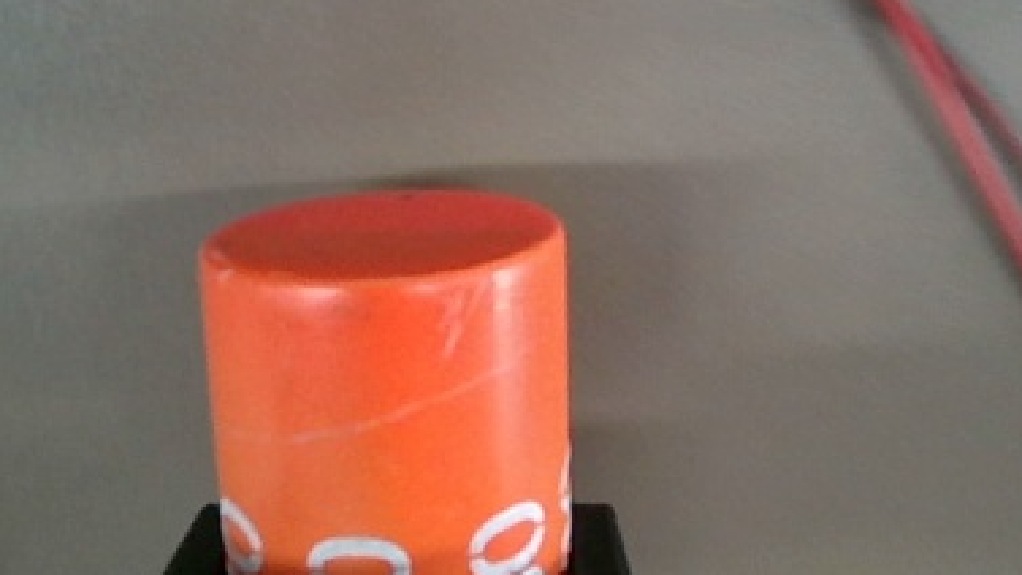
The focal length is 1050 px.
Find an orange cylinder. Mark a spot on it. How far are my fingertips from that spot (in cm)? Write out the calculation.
Where the fingertips would meet: pixel (408, 561), depth ~ 16.4 cm
Orange cylinder: pixel (386, 326), depth ~ 11.0 cm
Ahead = object depth - fingertip depth = 11.0 - 16.4 = -5.4 cm
Right of the fingertips ~ 0.1 cm
Down from the fingertips ~ -4.5 cm
Distance = sqrt(ahead**2 + right**2 + down**2) = sqrt((-5.4)**2 + 0.1**2 + (-4.5)**2) = 7.0 cm
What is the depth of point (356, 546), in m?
0.115
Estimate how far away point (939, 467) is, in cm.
18.0
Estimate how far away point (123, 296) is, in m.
0.175
